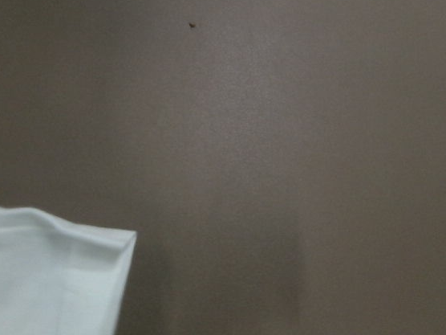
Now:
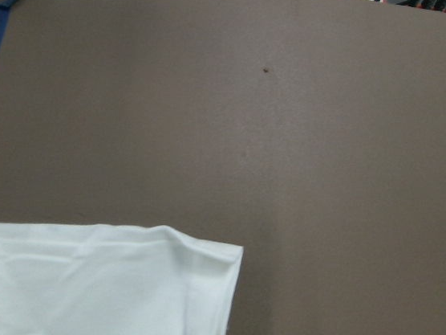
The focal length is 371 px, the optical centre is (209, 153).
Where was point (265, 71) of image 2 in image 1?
[192, 26]
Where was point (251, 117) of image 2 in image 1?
[169, 79]
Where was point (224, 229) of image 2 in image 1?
[122, 213]
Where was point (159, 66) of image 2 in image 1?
[56, 10]
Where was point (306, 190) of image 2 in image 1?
[229, 169]
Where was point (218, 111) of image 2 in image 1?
[128, 69]
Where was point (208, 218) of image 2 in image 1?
[103, 200]
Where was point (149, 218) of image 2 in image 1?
[23, 197]
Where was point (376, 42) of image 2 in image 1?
[325, 4]
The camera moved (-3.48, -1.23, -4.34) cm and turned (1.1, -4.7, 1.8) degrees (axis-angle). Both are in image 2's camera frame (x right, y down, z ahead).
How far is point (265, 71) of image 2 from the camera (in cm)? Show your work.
Same point in image 1: (192, 26)
Lens distortion: small
Without the rotation = (192, 26) rotated by (-1.1, 4.7, -1.8) degrees = (219, 34)
Shift in x = 219 - 265 = -46 px
Pixels from centre = 219 - 209 = 10 px
Depth = (focal length × move right - pixels from centre × move ahead) / shift = (371 × (-3.48) - 10 × (-4.34)) / (-46) = (-1291.08 - (-43.4)) / (-46) = -1247.68 / (-46) = 27.1 cm
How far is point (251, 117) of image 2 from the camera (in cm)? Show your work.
Same point in image 1: (169, 79)
Lens distortion: small
Without the rotation = (169, 79) rotated by (-1.1, 4.7, -1.8) degrees = (198, 88)
Shift in x = 198 - 251 = -53 px
Pixels from centre = 198 - 209 = -11 px
Depth = (focal length × move right - pixels from centre × move ahead) / shift = (371 × (-3.48) - (-11) × (-4.34)) / (-53) = (-1291.08 - 47.74) / (-53) = -1338.82 / (-53) = 25.3 cm
